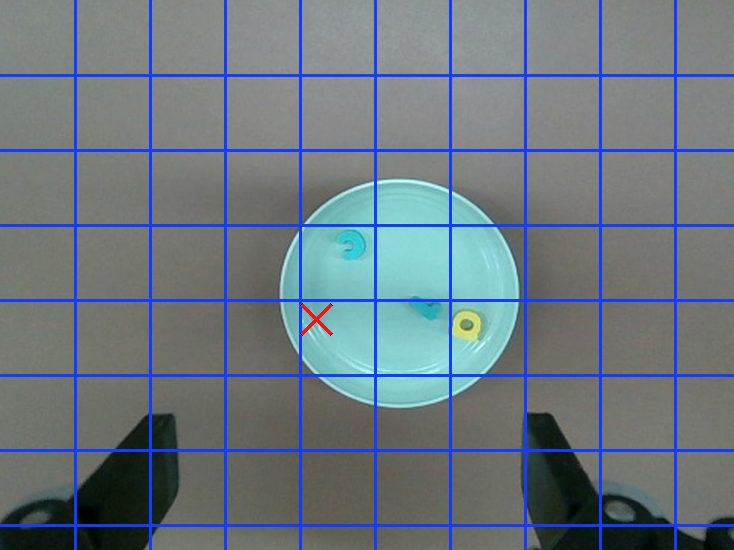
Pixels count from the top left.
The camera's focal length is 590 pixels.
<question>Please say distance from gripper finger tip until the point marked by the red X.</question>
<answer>Approx. 351 millimetres</answer>
